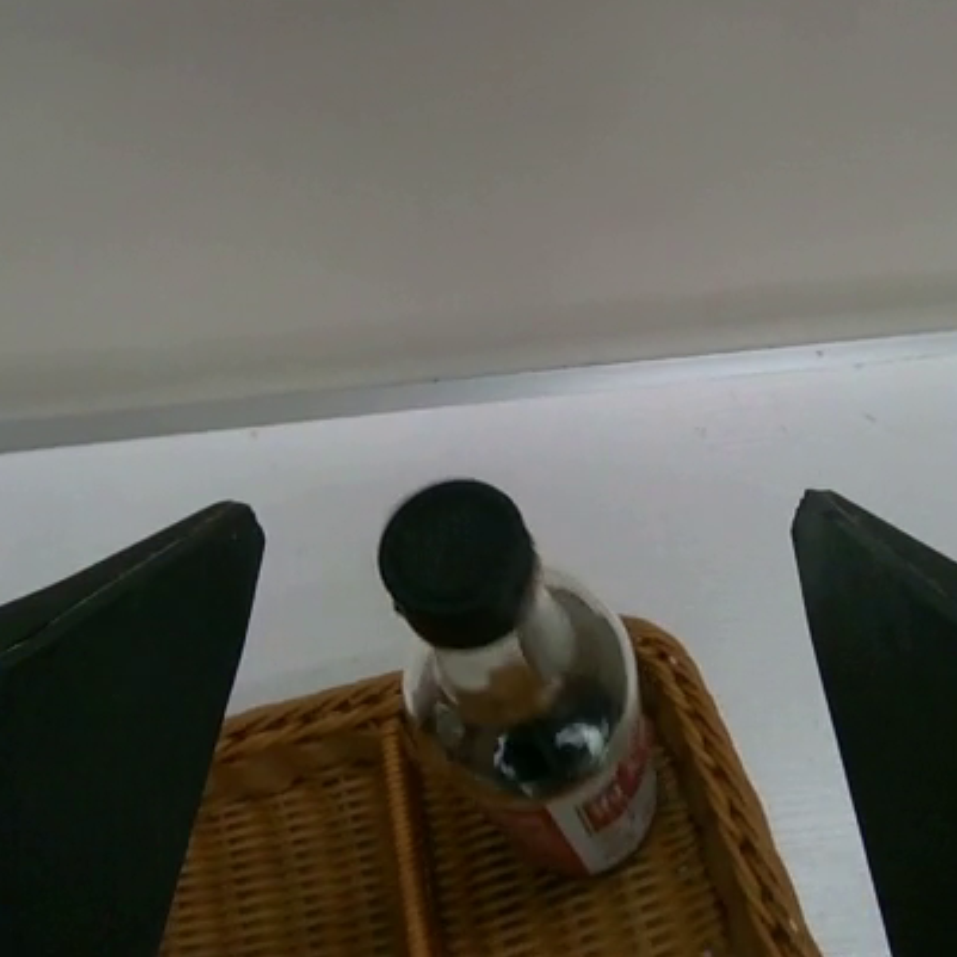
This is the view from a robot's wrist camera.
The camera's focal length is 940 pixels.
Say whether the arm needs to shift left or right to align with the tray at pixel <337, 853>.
Left

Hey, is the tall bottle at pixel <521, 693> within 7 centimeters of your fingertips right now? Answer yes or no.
No

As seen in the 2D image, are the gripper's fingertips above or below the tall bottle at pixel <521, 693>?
Above

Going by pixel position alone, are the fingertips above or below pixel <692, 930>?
Above

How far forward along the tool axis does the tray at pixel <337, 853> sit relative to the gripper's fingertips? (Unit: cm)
Roughly 2.5 centimeters

